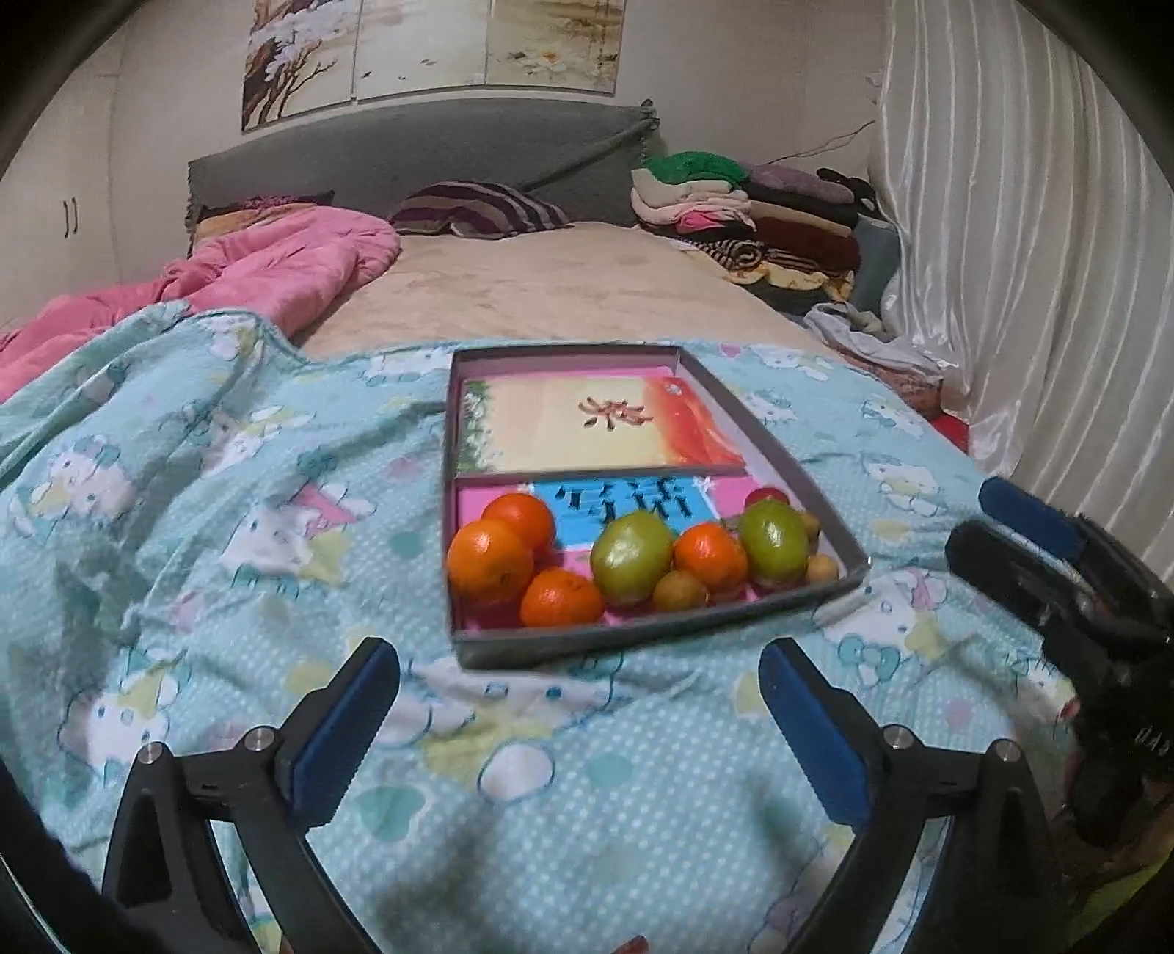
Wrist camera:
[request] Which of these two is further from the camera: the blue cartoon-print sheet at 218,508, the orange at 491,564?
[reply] The farther one is the blue cartoon-print sheet.
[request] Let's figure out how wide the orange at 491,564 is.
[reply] Somewhere near 38 mm.
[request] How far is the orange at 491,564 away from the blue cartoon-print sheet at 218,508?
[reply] They're about 200 mm apart.
